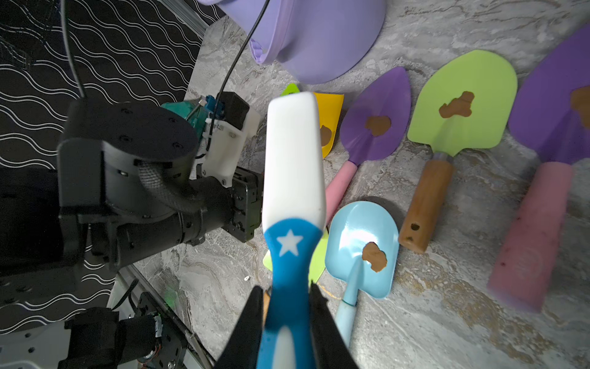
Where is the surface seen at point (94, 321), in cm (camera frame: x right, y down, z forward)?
(-30.4, 21.0, 32.7)

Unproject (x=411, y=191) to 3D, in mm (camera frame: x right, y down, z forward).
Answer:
(131, 11, 214)

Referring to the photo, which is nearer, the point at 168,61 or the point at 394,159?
the point at 394,159

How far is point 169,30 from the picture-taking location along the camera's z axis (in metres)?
0.65

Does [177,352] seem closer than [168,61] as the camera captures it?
Yes

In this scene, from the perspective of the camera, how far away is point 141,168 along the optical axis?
0.393 ft

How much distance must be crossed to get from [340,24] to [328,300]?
29.3 centimetres

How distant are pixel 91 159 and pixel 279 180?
10.5 cm

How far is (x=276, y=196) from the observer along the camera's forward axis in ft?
0.36

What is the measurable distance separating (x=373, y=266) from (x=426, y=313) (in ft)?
0.18

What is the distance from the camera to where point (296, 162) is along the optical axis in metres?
0.12

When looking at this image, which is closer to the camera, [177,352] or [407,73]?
[407,73]

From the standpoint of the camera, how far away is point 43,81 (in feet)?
1.50

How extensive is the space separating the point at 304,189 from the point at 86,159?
0.398 ft

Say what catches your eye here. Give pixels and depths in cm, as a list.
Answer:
- blue-and-white brush (292, 160): 11.6 cm

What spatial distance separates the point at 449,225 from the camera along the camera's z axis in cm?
18.9

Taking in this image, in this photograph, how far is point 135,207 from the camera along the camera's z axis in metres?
0.14

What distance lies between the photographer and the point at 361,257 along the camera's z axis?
0.23 m
